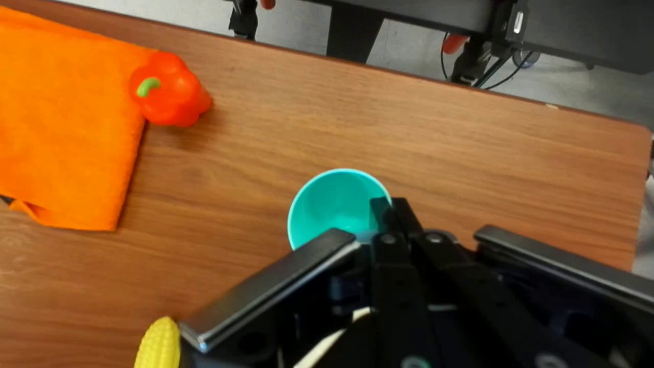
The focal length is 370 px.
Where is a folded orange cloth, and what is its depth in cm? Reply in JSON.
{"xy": [66, 127], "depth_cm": 30.6}
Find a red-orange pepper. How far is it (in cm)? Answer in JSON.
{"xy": [170, 94], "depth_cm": 26.9}
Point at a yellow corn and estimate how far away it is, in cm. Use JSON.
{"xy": [159, 342], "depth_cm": 28.7}
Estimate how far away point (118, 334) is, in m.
0.315
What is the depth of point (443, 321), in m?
0.093
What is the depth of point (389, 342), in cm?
7.7
